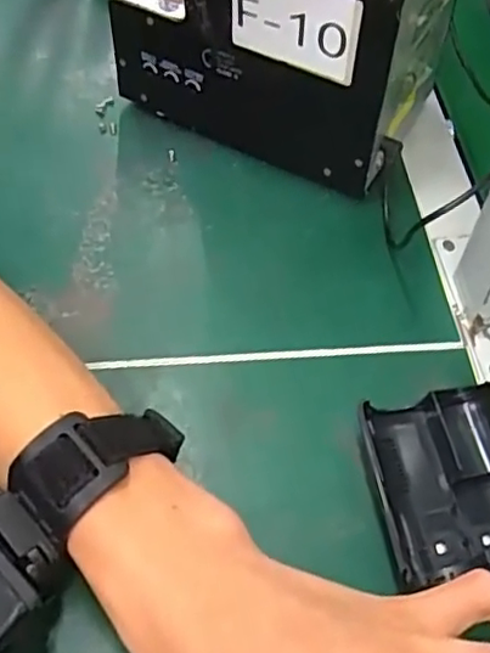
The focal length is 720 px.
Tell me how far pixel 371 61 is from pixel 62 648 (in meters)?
0.30

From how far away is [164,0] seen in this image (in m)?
0.42

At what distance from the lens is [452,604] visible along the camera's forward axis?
0.27m

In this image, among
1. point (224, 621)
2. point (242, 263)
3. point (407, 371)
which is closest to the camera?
point (224, 621)

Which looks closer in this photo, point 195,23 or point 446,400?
point 446,400

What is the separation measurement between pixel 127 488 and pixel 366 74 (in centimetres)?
23.6

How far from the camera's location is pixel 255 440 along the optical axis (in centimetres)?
35.1

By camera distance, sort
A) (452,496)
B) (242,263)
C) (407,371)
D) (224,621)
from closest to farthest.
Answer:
(224,621) < (452,496) < (407,371) < (242,263)

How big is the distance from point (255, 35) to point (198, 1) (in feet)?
0.12

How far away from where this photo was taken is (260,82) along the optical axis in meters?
0.40

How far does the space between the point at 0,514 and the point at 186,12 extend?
0.908ft

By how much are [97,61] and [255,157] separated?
140 mm

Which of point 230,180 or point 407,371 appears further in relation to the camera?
point 230,180

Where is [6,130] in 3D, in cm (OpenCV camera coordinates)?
(-15.7, -12.9, 47.0)

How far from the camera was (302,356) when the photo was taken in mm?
378

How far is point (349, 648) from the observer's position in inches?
9.64

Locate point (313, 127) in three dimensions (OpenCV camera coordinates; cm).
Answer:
(4.0, -11.7, 41.1)

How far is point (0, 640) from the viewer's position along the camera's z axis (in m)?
0.27

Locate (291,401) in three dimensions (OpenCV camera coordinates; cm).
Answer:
(2.3, 3.6, 36.1)

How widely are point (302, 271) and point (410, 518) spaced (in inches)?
5.84

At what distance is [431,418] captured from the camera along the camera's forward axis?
34.4cm

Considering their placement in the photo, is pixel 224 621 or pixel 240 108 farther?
pixel 240 108

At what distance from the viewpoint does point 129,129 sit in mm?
471
